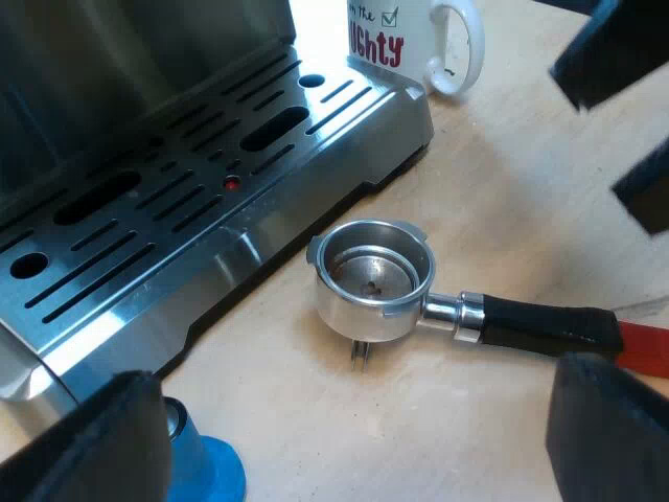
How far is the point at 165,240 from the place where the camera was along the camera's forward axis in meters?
0.34

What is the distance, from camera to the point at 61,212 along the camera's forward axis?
0.36 meters

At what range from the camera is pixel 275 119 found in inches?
16.42

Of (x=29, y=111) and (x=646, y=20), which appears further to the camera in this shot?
(x=29, y=111)

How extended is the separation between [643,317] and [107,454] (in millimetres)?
339

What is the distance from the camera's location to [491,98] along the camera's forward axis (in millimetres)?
519

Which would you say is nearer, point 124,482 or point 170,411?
point 124,482

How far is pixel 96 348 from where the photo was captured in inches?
11.79

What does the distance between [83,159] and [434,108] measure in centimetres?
27.1

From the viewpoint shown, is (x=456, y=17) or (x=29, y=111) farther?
(x=456, y=17)

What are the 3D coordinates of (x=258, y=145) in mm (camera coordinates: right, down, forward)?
(-55, -78, 411)

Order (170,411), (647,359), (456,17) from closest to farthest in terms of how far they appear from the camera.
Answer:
(170,411) < (647,359) < (456,17)

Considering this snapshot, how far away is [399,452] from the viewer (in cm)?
31.2

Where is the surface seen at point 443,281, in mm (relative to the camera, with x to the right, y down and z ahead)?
(61, 9, 387)

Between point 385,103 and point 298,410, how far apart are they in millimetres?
210

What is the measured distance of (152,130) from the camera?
0.41 m

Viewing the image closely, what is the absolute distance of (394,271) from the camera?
0.34 meters

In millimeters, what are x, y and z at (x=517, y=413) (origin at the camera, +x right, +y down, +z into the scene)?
(89, 75, 324)

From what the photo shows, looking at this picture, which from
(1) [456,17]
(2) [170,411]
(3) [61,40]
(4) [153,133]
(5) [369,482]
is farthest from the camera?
(1) [456,17]

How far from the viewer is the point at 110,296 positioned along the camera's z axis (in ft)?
1.03

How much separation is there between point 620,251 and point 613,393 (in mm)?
329

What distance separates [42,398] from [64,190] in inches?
5.45

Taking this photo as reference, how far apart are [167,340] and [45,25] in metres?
0.18
